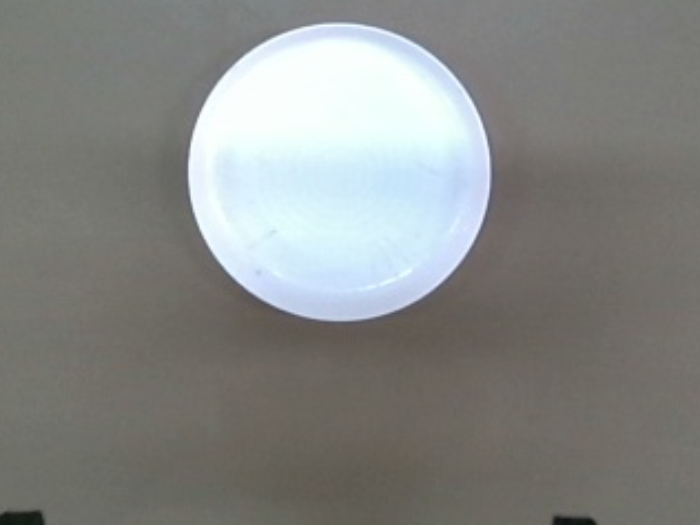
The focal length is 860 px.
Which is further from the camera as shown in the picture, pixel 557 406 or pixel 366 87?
pixel 557 406

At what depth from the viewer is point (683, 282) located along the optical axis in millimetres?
554

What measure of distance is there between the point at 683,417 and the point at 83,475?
41.1 cm

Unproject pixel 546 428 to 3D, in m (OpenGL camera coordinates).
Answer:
(0.133, -0.112, -0.583)

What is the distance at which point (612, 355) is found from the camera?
568 millimetres

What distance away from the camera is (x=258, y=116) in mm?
518

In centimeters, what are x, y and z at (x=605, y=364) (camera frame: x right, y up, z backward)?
(17.0, -6.7, -57.0)

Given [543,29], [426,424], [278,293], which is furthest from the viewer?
[426,424]

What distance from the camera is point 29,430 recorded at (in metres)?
0.59

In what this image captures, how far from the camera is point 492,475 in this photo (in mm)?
593

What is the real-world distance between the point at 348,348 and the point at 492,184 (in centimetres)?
14.2

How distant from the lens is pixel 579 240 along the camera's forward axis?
1.793 feet

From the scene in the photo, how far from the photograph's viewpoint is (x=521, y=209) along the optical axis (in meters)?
0.54

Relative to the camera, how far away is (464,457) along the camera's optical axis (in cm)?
58.9

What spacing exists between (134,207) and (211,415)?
0.490 feet

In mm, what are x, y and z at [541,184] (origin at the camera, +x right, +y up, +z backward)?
(121, 49, -537)

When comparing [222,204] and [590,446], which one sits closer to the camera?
[222,204]

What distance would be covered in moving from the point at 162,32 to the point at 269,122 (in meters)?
0.08

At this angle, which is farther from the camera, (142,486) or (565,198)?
(142,486)

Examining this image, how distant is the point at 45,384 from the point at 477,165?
31.9 centimetres

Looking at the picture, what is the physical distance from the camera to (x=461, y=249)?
1.751ft

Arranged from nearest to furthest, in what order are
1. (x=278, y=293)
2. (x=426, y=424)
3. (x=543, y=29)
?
1. (x=543, y=29)
2. (x=278, y=293)
3. (x=426, y=424)

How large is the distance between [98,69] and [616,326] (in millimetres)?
368
